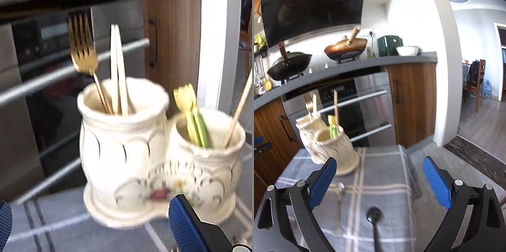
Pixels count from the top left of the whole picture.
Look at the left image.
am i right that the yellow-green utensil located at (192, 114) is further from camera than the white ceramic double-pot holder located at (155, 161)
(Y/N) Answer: Y.
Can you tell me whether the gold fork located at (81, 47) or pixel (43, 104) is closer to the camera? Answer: The gold fork located at (81, 47).
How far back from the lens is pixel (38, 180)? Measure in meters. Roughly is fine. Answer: Around 0.53 m.
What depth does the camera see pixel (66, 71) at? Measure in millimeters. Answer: Around 450 mm.
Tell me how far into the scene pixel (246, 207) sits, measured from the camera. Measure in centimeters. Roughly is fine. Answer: Around 31 cm.
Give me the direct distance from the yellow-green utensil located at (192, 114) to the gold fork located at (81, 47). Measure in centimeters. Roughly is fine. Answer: Around 14 cm.
